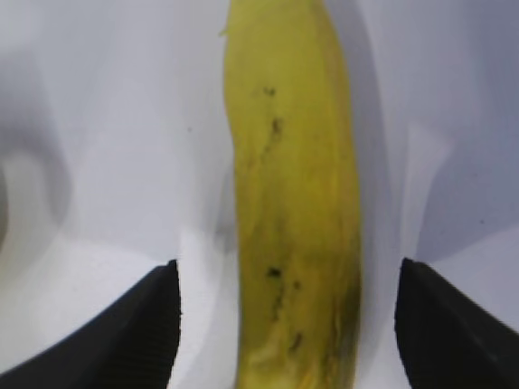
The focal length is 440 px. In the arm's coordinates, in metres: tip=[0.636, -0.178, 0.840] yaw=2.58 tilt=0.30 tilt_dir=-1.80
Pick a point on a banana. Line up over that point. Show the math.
Banana: at (294, 227)
Going straight down, the gripper lands at: (287, 293)
Gap right in the picture ≈ 0.003 m
Gap up in the picture ≈ 0.021 m
Picture right, in the arm's axes = (cos(yaw), sin(yaw)) = (cos(2.58), sin(2.58)) = (-0.846, 0.533)
Picture up, in the arm's axes = (-sin(yaw), cos(yaw)) = (-0.533, -0.846)
Move = gap right · picture right + gap up · picture up = 0.003 · (-0.846, 0.533) + 0.021 · (-0.533, -0.846) = (-0.014, -0.016) m
New position = tip + move = (0.636, -0.178) + (-0.014, -0.016) = (0.622, -0.194) m
Distance to move = √((-0.014)² + (-0.016)²) = 0.021 m
Already lined up (within 0.02 m)? 0.021 ≥ 0.02, so no
